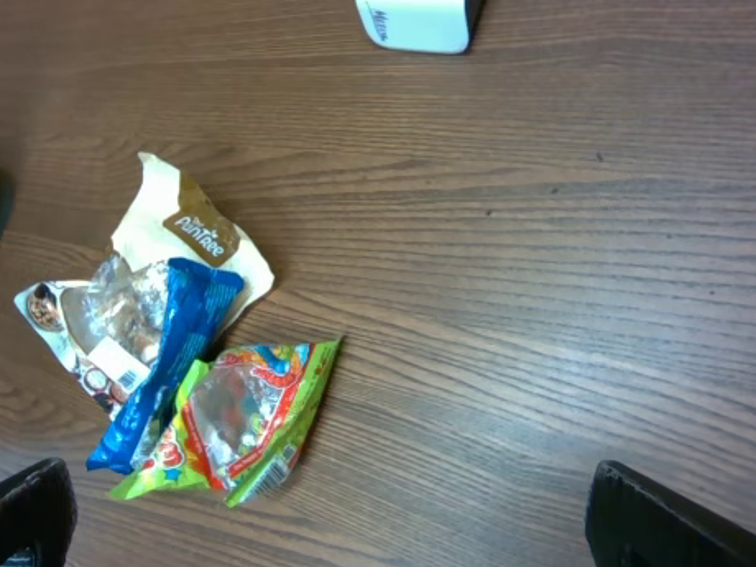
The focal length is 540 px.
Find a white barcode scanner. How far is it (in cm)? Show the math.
Location: (428, 30)
Edges: (365, 27), (474, 27)
Apparent span = 474 - 365 = 109 px
Real span: about 8.8 cm
Distance = focal length * real span / apparent span = 540 * 8.8 / 109 = 43.6 cm
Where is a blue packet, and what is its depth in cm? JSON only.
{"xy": [206, 288], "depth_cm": 44.9}
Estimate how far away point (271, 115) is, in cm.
49.1
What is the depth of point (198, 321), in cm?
44.9
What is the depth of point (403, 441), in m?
0.375
